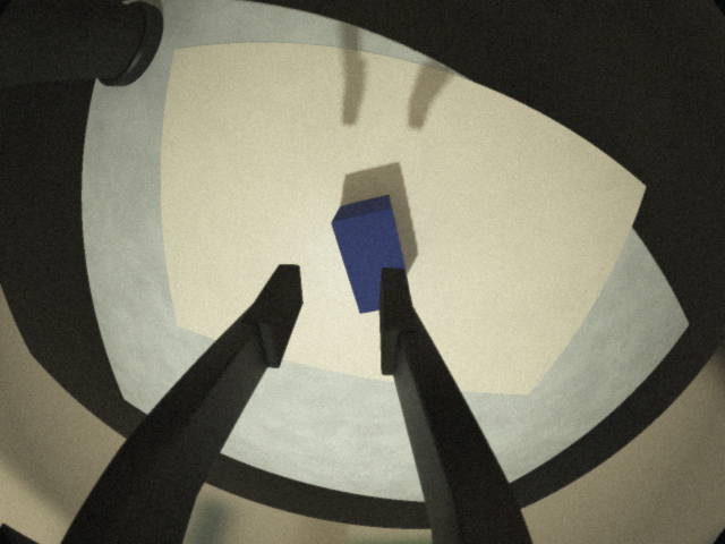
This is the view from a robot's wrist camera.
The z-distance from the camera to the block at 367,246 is 176 millimetres.
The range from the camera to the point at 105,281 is 266 millimetres.
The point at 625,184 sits 173 millimetres from the camera.
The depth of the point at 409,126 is 178 millimetres.
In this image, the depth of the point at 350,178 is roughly 199 millimetres.
